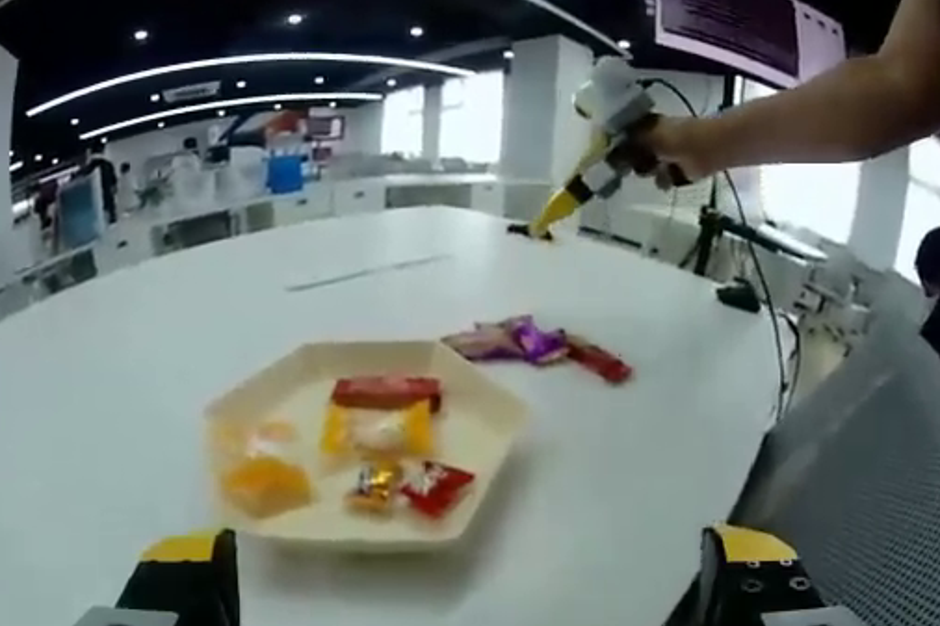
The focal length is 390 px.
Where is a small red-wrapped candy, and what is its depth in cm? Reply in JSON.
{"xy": [437, 487], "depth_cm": 21.1}
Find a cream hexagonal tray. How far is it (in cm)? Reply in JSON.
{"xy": [482, 420], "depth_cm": 28.1}
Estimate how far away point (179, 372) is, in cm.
32.5
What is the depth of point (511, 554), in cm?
19.3
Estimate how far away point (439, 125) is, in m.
5.42
